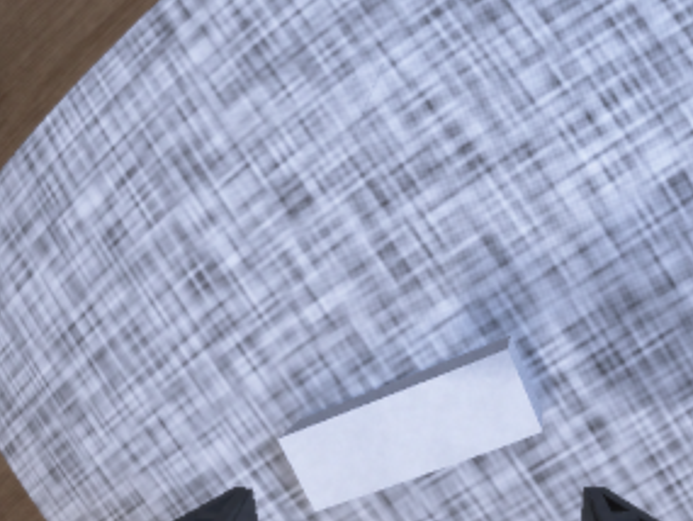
Prompt: depth check: point x=49, y=363 beyond point x=684, y=351? Write 1 for yes and 0 for no.
Response: 1

Prompt: I'd like the distance from the camera to the block seen at x=414, y=424. Answer in a sentence.
Response: The depth is 25.4cm.

Prompt: How far is point x=492, y=412 from me, looking through this camera? Answer in a sentence.
Response: The camera is 24.5cm from point x=492, y=412.

Prompt: Along the viewing direction, how far away is point x=387, y=91? Answer in a sentence.
Response: I'd say 27.0cm.

Prompt: Is point x=15, y=446 in front of point x=44, y=47, as seen from the camera? Write 1 for yes and 0 for no.
Response: 1

Prompt: 21cm — is point x=127, y=79 closer than that to the camera? Write 1 for yes and 0 for no.
Response: 0

